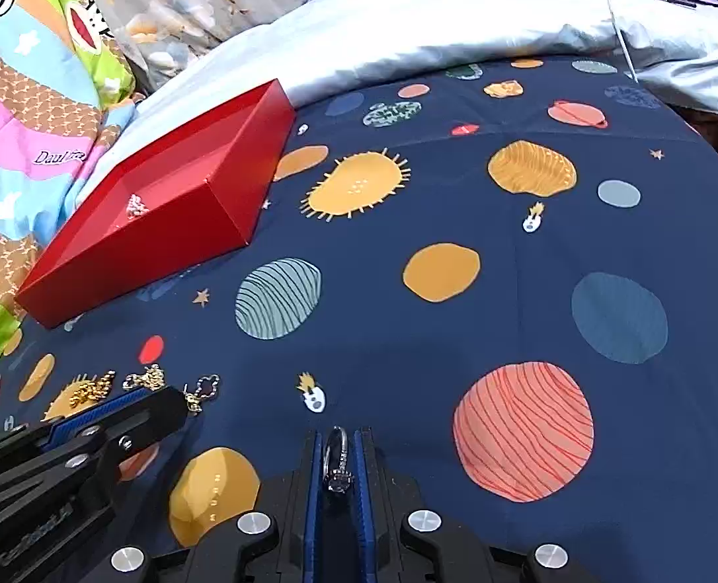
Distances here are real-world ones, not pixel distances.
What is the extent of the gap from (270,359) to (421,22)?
51.0 centimetres

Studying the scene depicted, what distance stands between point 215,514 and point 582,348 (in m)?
0.146

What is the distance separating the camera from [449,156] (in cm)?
24.1

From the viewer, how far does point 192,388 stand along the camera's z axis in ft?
0.594

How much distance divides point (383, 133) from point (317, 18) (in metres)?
0.786

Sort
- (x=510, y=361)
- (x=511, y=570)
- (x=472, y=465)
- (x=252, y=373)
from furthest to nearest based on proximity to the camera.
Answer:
(x=252, y=373) > (x=510, y=361) > (x=472, y=465) > (x=511, y=570)

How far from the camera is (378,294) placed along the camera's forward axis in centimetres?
18.0

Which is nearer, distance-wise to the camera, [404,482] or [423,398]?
[404,482]

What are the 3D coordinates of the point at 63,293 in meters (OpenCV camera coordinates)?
(-0.235, -0.006, 0.266)

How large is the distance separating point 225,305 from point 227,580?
0.562 feet

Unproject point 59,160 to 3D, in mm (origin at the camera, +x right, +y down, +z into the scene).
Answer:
(-509, -248, 544)

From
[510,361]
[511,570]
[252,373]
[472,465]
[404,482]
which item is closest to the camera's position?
[511,570]

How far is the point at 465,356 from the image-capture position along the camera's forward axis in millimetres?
143

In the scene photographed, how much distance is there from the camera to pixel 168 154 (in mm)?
433

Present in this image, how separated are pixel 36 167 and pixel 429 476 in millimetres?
765

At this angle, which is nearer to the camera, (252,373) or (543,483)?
(543,483)

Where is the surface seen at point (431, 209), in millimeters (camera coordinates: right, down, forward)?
(38, -43, 209)

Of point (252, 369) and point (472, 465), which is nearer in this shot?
point (472, 465)

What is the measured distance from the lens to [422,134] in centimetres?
27.5

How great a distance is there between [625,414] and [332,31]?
70.6 cm

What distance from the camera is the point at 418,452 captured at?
0.406 ft

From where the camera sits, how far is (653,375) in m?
0.111

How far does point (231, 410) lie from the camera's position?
163mm
